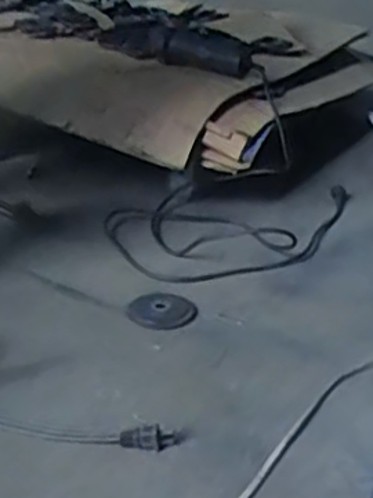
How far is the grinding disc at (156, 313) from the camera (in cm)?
112.3
